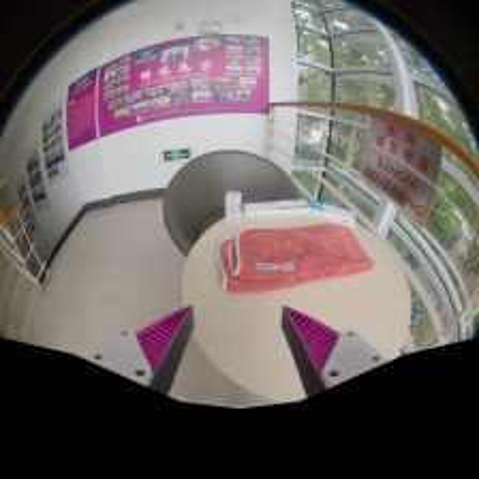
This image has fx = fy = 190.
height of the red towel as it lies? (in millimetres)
31
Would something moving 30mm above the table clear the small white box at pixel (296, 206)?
yes
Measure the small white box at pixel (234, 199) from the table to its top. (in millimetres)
68
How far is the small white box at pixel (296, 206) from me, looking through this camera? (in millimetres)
592
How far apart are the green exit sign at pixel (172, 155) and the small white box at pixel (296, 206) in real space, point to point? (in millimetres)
2033
